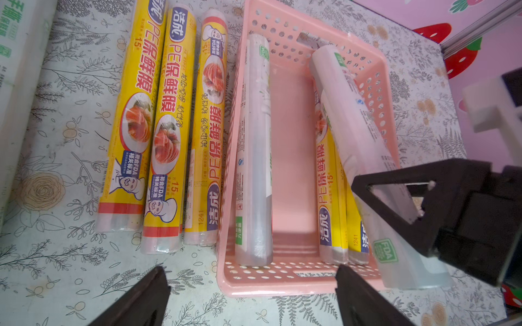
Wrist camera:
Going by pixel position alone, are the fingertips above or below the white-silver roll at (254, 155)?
Below.
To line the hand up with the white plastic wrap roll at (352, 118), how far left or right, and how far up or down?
11.7 centimeters right / 4.0 centimeters up.
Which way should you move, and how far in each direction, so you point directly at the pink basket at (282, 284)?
2.6 centimeters right / 8.6 centimeters down.
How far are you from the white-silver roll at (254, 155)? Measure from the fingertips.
15.3 centimeters.
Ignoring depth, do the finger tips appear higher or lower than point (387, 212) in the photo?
Lower.
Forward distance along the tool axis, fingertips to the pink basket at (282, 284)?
4.9 centimeters.
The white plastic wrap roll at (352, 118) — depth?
21.7 centimeters.
